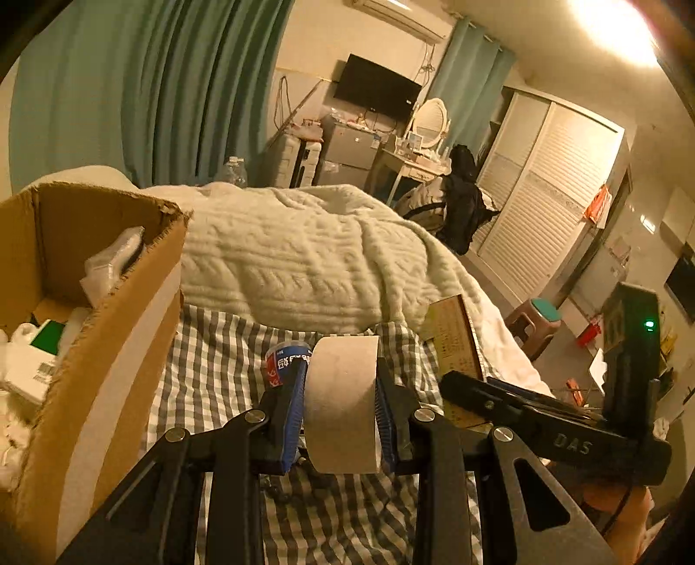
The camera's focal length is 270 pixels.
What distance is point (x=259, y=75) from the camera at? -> I'd estimate 148.3 cm.
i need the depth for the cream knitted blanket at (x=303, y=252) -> 35.0 cm.
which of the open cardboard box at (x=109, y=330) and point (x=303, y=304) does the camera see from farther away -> Point (x=303, y=304) is deeper.
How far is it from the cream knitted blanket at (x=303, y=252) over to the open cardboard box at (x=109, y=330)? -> approx 27.6 cm
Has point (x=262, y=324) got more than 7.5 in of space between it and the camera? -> yep
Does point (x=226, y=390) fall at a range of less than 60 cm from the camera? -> yep
